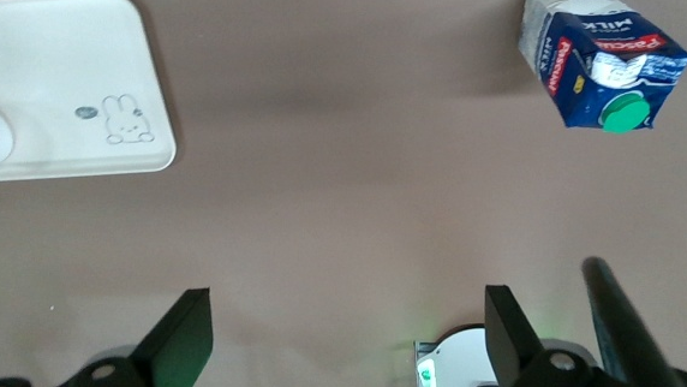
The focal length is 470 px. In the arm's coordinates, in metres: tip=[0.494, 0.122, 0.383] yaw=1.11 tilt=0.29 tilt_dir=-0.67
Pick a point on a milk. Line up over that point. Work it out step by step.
Milk: pixel (598, 57)
Spot straight below the gripper: (386, 43)
Gap right in the image ~ 0.150 m
Gap up in the image ~ 0.038 m (as if seen from straight overhead; perspective puts the point's pixel below the landing spot)
Image right, in the arm's axes = (cos(yaw), sin(yaw)) = (cos(1.11), sin(1.11)) = (0.445, 0.896)
Image up, in the arm's axes = (-sin(yaw), cos(yaw)) = (-0.896, 0.445)
Move = gap right * image right + gap up * image up = 0.150 * (0.445, 0.896) + 0.038 * (-0.896, 0.445) = (0.033, 0.151) m
Goal = tip + move = (0.494, 0.122) + (0.033, 0.151) = (0.527, 0.273) m
Length of the move = sqrt(0.033**2 + 0.151**2) = 0.155 m
Already lined up (within 0.02 m)? 0.155 >= 0.02, so no
